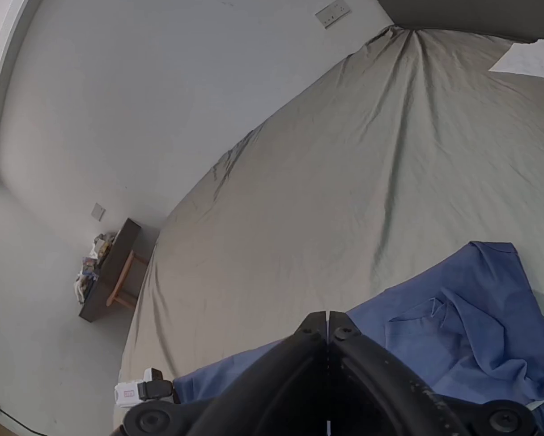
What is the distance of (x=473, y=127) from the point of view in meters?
0.345

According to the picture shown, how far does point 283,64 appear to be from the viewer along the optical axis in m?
1.208

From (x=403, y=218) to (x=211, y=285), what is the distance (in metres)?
0.572

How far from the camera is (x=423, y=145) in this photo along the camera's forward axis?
1.387 ft

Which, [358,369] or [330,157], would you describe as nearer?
[358,369]

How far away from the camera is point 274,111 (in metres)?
1.383

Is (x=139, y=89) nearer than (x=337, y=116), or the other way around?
(x=337, y=116)

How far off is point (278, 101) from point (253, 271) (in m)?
1.073

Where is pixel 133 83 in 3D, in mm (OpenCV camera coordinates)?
(-865, -758, 1258)

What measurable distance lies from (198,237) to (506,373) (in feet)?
3.487

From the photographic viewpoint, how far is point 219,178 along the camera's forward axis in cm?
135.2

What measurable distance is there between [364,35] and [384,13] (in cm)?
18.1

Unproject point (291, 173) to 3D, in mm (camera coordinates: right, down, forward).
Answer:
(56, -135, 766)

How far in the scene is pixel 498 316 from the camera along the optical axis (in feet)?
0.573

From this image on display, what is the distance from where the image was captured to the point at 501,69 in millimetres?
339

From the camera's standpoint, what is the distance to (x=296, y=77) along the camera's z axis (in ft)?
4.108

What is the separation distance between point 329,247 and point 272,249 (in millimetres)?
172

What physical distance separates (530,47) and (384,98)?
444mm

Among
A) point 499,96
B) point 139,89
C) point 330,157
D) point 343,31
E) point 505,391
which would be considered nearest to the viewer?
point 505,391

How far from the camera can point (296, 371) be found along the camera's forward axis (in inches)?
2.62

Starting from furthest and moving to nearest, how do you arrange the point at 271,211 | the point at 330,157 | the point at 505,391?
the point at 271,211, the point at 330,157, the point at 505,391

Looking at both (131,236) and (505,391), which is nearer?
(505,391)

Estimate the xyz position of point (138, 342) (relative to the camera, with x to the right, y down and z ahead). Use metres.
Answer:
(-0.621, 0.543, 0.971)
